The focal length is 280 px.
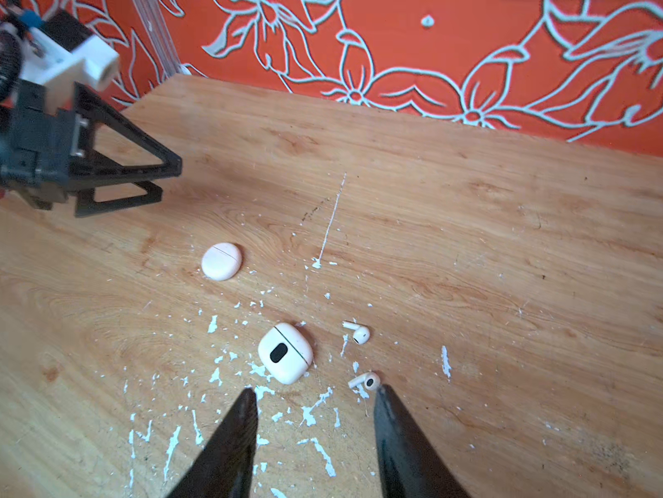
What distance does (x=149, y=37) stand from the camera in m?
0.66

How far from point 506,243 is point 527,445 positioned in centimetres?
21.5

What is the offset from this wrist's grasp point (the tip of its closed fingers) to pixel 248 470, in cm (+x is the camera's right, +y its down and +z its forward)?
(-2.1, 1.4, -1.1)

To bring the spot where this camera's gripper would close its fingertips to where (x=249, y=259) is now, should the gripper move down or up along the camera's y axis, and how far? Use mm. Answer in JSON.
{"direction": "up", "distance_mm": 35}

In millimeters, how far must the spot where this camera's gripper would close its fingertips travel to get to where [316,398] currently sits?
201

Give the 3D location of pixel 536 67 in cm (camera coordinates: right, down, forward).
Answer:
(33.5, -27.8, 46.8)

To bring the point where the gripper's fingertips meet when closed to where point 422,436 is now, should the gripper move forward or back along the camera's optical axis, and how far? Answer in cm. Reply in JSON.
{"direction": "back", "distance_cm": 2.2}

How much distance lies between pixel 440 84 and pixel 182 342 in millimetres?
584

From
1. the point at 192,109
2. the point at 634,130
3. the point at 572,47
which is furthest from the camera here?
the point at 192,109

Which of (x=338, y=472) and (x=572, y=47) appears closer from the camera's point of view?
(x=338, y=472)

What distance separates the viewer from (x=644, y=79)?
438 mm

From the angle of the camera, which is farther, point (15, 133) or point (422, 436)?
point (15, 133)

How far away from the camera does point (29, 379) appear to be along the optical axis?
0.949ft

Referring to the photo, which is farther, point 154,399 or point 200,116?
point 200,116

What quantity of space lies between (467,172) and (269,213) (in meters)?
0.32

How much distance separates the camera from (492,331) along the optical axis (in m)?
0.31

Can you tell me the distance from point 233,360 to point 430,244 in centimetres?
27.7

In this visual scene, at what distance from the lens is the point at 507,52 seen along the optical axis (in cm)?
46.5

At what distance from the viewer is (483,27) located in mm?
455

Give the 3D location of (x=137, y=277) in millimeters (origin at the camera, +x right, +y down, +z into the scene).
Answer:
(-260, 35, 359)

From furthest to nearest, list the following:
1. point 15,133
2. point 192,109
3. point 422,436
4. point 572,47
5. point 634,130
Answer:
point 192,109
point 634,130
point 572,47
point 15,133
point 422,436

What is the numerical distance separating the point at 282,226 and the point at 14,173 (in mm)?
267

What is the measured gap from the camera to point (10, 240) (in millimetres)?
403

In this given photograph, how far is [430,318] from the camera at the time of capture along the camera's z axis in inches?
12.64

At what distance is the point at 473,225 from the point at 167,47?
818 millimetres

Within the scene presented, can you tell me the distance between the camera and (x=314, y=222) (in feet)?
1.33

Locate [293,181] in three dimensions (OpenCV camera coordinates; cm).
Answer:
(-6.5, -10.4, 45.6)
